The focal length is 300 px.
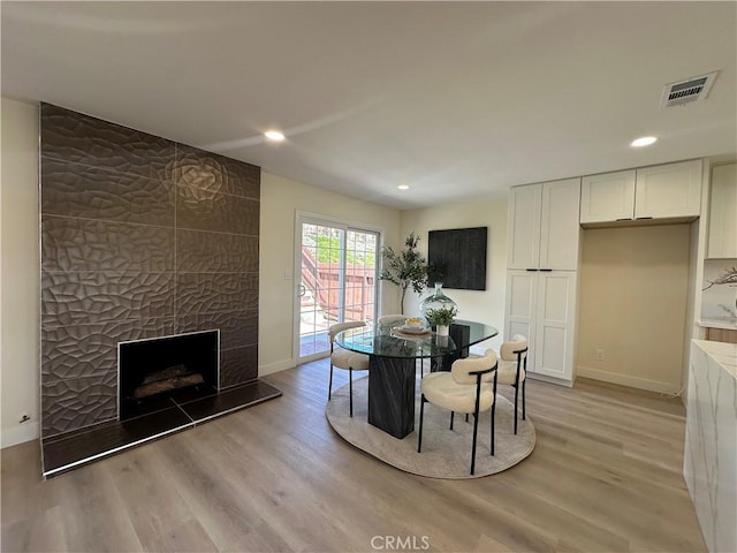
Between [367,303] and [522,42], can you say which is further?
[367,303]

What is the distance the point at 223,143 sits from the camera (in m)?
2.79

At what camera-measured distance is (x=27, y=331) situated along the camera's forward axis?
221 cm

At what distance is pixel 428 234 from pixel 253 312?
3114 millimetres

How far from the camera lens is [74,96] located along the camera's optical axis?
203 centimetres

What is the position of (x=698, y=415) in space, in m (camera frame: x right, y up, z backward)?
(1.90, -0.80, -1.74)

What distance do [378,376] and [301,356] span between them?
1927mm

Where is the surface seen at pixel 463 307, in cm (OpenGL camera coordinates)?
(154, -49, -491)

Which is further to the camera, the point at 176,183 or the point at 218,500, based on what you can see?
the point at 176,183

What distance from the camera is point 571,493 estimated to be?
1840 millimetres

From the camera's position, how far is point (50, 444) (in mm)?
2174

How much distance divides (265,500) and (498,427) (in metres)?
1.87

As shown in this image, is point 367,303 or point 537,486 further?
point 367,303

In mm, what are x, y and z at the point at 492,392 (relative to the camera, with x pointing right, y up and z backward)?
(890, -832, -2178)

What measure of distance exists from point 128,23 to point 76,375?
95.8 inches

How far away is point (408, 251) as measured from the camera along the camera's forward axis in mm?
5371

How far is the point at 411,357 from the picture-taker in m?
2.08

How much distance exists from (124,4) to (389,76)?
1.24 m

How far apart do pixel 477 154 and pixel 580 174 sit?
142 centimetres

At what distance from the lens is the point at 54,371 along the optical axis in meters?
2.25

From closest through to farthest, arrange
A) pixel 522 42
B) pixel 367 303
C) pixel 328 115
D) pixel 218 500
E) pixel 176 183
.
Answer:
1. pixel 522 42
2. pixel 218 500
3. pixel 328 115
4. pixel 176 183
5. pixel 367 303

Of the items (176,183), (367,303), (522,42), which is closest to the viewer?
(522,42)

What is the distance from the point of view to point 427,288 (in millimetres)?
5254
